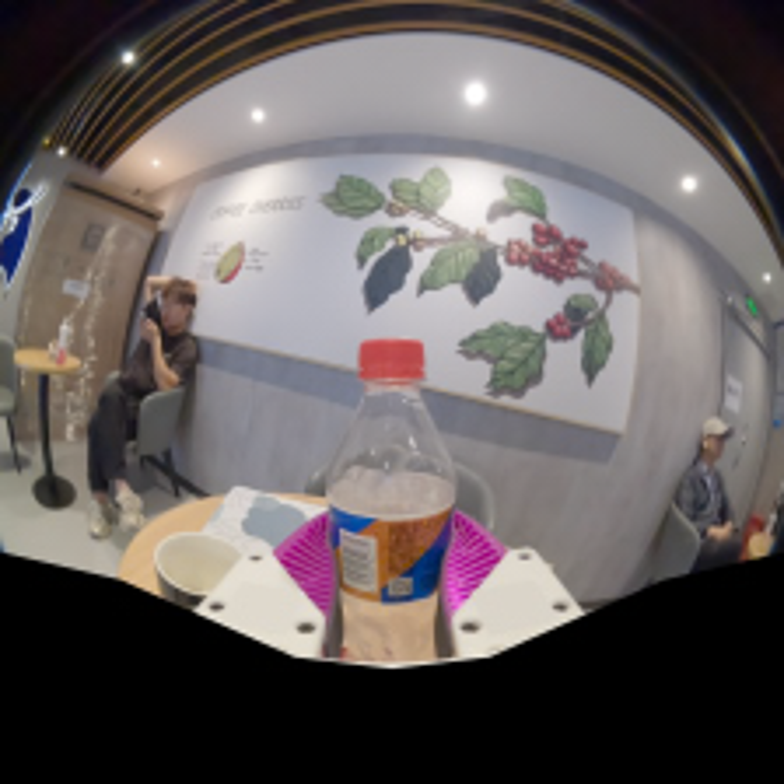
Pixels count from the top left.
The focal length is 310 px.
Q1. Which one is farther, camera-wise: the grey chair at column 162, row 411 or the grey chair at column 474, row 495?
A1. grey chair at column 162, row 411

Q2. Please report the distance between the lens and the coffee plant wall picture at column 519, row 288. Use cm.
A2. 119.2

